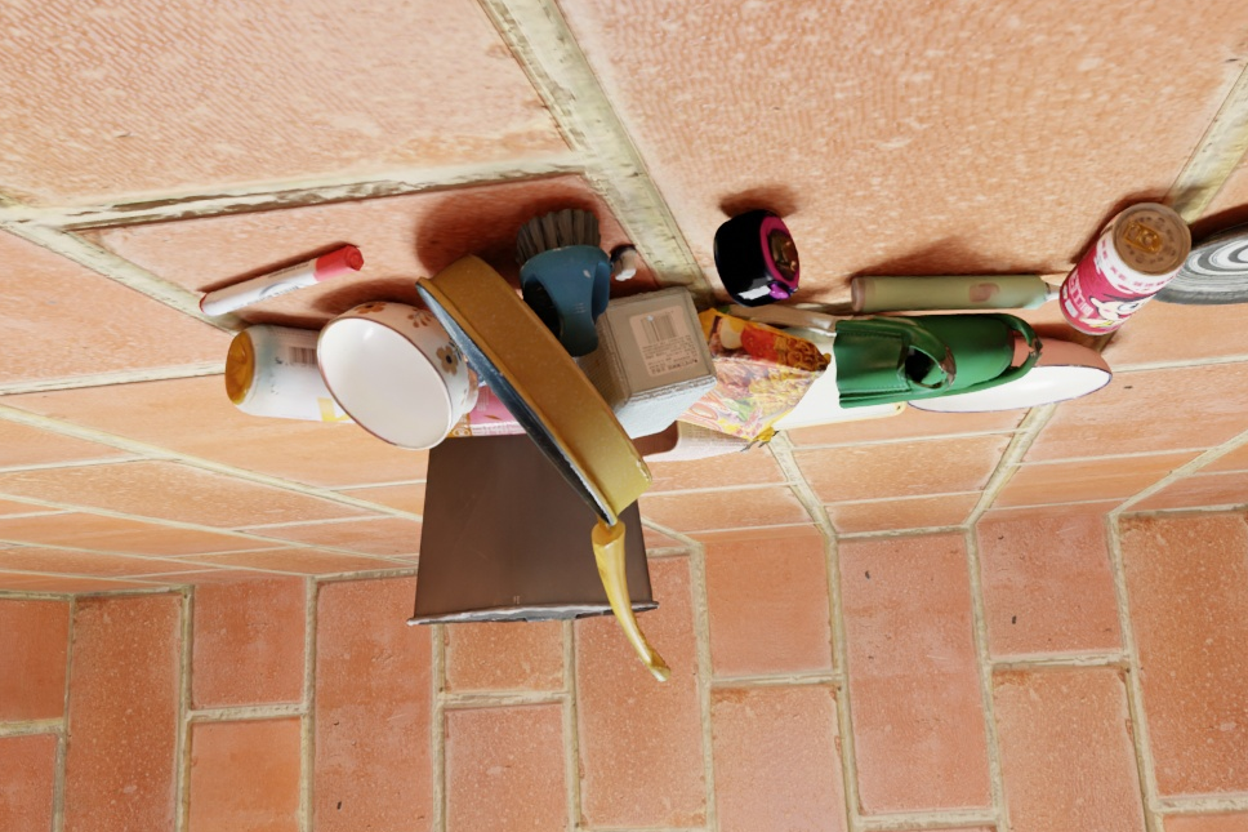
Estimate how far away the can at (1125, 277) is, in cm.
79.4
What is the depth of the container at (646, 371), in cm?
86.7
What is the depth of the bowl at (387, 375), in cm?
85.3
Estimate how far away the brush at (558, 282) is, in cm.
73.1
